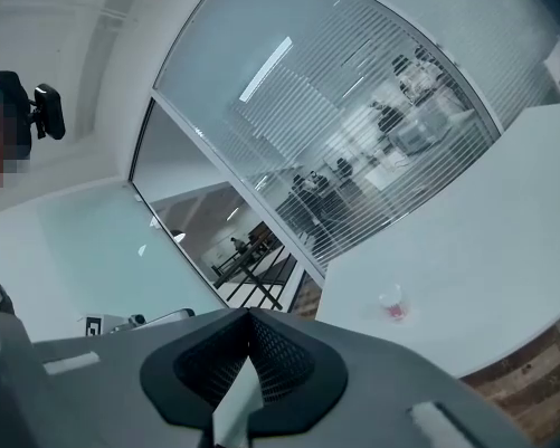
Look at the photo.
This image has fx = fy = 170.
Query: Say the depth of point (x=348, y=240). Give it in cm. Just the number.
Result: 78.7
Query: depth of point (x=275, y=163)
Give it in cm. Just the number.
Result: 77.7
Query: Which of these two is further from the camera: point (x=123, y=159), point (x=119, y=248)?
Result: point (x=123, y=159)
